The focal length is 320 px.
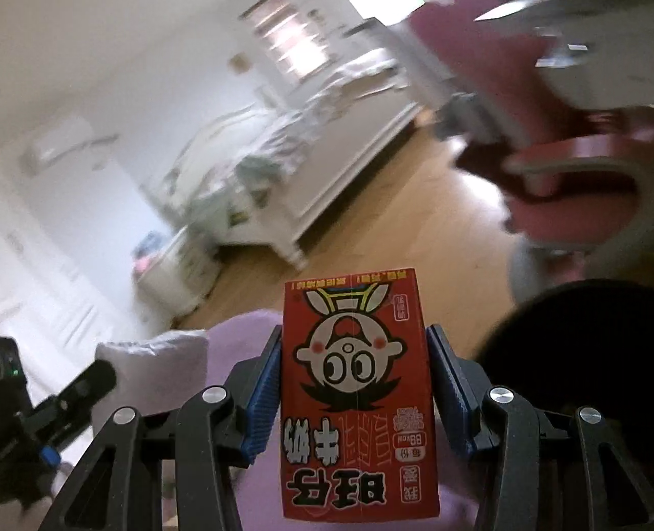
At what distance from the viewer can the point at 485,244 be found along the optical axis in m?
1.100

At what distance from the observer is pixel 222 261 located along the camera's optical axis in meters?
3.218

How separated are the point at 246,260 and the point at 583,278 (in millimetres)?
2646

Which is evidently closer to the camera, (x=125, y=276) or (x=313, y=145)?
(x=313, y=145)

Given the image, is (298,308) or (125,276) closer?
(298,308)

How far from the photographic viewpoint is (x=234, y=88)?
3.588 m

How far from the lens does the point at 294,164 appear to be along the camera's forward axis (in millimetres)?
1791

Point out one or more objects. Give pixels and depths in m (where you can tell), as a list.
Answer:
- red milk carton (357,399): 0.093 m
- dark round bin (593,368): 0.308 m
- wrapper (157,368)

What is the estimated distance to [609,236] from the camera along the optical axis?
0.325m

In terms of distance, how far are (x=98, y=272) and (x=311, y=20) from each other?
12.906 feet

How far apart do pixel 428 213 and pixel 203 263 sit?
7.438ft

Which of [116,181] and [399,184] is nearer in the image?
[399,184]

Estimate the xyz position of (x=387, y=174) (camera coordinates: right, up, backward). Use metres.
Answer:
(0.422, 0.641, -2.147)

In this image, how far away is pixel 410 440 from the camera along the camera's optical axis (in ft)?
0.272

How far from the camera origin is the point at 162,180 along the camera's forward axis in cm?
325.3

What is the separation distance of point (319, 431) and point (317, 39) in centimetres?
461.3

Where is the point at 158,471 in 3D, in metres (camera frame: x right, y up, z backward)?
(-0.048, -0.056, -0.064)

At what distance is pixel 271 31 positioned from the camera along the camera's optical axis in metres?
3.459
